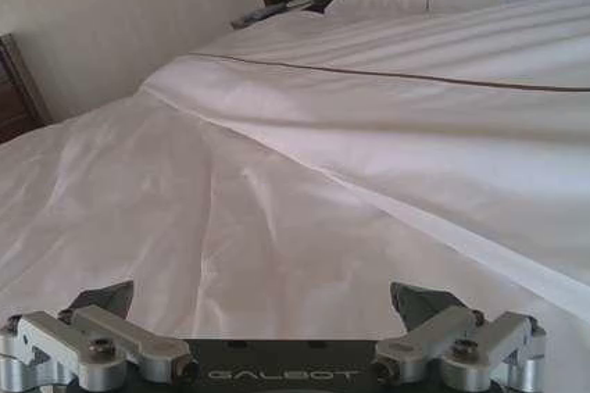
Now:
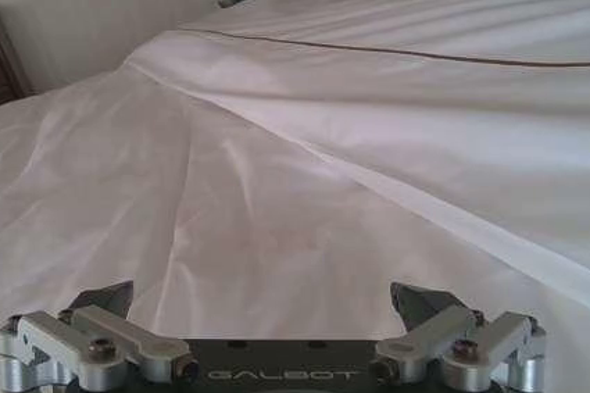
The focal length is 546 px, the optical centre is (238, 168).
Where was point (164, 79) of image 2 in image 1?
[181, 105]
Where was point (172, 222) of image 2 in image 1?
[198, 255]
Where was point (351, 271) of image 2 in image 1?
[380, 303]
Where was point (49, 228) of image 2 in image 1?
[76, 263]
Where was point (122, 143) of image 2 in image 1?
[144, 173]
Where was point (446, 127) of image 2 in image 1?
[468, 155]
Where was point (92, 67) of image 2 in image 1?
[107, 90]
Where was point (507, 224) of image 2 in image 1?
[535, 255]
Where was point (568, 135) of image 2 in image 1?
out of view
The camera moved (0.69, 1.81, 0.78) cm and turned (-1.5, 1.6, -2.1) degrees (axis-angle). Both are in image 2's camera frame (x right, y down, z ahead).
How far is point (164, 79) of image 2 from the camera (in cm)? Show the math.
In image 1: (181, 105)
Lens distortion: small
With the camera's turn undone = (181, 105) rotated by (1.5, -1.6, 2.1) degrees = (168, 88)
Disparity in y = 88 - 79 = 9 px, too small to triangulate
Estimated depth: about 118.5 cm
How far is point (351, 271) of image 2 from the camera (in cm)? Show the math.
In image 1: (380, 303)
Lens distortion: small
With the camera's turn undone = (380, 303) rotated by (1.5, -1.6, 2.1) degrees = (358, 292)
Disparity in y = 292 - 271 = 21 px
Pixels from centre = 292 - 168 = 124 px
Depth = (focal length * move down - pixels from centre * move ahead) / disparity = (546 * 1.81 - 124 * 0.78) / 21 = (988.26 - 96.72) / 21 = 891.54 / 21 = 42.5 cm
